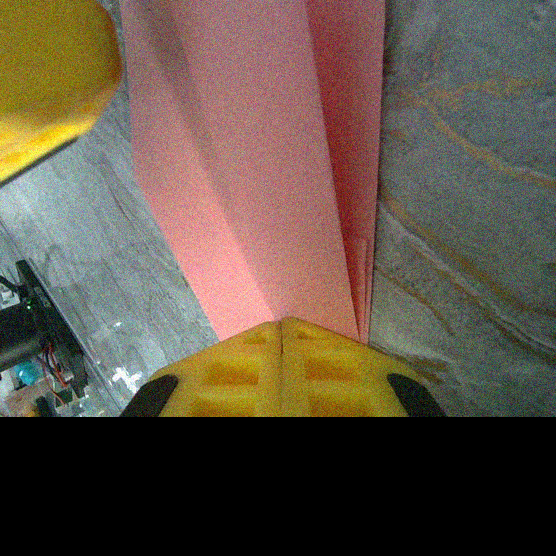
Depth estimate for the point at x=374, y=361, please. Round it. roughly 7 cm
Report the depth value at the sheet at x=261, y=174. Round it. roughly 8 cm
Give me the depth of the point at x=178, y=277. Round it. roughly 13 cm
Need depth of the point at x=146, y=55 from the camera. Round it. roughly 11 cm
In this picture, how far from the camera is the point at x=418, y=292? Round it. roughly 6 cm
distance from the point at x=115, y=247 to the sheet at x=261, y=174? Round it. roughly 13 cm
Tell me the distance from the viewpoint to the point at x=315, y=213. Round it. roughly 7 cm
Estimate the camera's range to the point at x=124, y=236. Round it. roughly 16 cm
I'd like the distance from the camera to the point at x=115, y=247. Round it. roughly 18 cm
